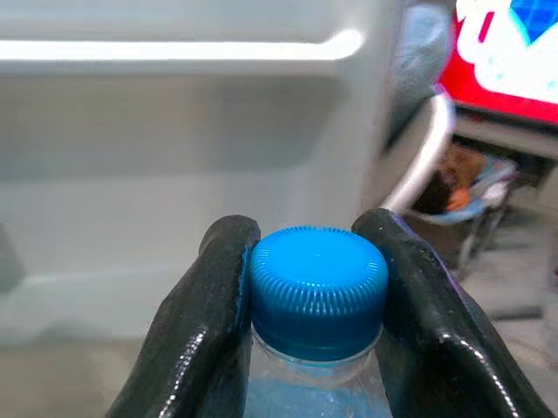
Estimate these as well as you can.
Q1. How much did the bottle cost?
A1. The photo doesn't show a price, so I can't tell what it cost.

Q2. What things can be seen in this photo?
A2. A clear bottle with a blue cap, two black gripper fingers, a pale smooth panel, a red and white sign, and some blurry items in the background.

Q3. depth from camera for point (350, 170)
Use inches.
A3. 9.0

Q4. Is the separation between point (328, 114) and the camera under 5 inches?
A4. No.

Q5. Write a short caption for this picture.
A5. Black gripper fingers hold a blue-capped bottle in front of a pale panel.

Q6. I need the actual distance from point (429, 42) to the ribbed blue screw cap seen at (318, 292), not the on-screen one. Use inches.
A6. 16.2

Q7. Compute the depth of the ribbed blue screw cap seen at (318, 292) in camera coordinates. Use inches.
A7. 2.6

